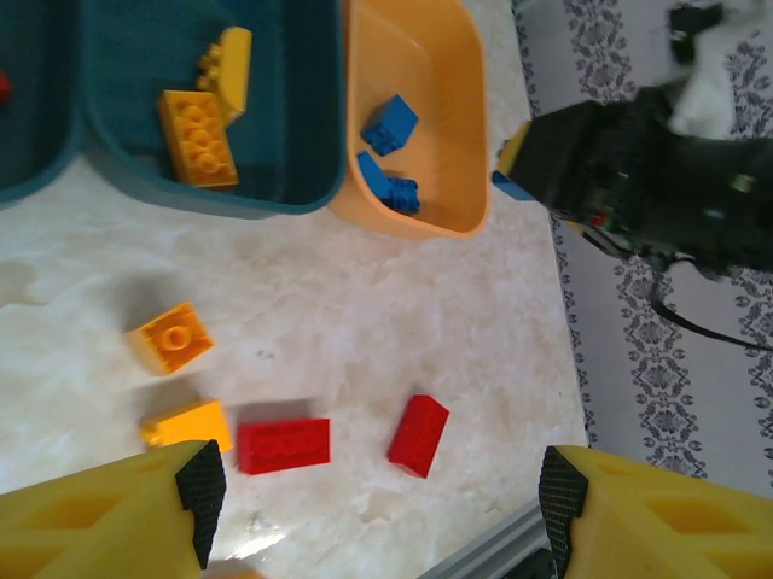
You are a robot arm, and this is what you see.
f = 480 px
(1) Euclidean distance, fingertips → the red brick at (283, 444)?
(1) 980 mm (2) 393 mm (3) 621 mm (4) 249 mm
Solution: (4) 249 mm
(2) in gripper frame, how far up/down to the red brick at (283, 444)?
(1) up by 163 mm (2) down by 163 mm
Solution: (2) down by 163 mm
